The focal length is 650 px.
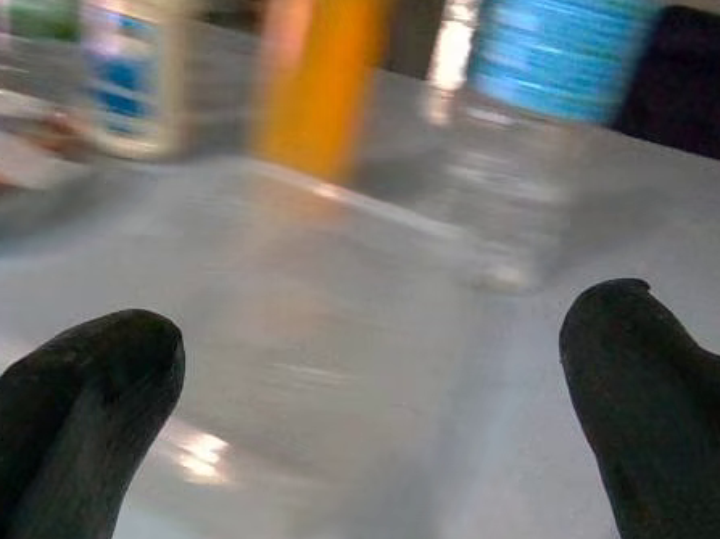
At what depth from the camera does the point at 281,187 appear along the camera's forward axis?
0.369m

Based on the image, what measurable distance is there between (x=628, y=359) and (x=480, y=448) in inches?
5.38

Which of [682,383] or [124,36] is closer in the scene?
[682,383]

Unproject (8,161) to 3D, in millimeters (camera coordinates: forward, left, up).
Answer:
(274, 151, 47)

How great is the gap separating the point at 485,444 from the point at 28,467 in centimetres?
17.5

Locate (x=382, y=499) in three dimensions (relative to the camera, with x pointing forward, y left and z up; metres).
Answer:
(0.186, -0.006, -0.066)

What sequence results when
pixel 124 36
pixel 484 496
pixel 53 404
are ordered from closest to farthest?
pixel 53 404 → pixel 484 496 → pixel 124 36

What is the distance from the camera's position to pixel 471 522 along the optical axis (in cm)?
18.6

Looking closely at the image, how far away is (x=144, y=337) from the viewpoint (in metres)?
0.090

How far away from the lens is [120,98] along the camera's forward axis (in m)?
0.350

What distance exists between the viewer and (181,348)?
0.332ft

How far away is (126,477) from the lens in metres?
0.084

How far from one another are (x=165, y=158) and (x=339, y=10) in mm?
128

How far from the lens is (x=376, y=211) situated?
1.184ft

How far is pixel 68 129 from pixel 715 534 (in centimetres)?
34.6

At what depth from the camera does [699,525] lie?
69 mm

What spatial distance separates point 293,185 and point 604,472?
11.88 inches

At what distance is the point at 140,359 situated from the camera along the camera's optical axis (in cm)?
8.7

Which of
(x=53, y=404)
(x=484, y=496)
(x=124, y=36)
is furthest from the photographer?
(x=124, y=36)

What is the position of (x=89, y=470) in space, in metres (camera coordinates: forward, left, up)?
(0.070, 0.030, -0.022)

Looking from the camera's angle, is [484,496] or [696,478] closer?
[696,478]
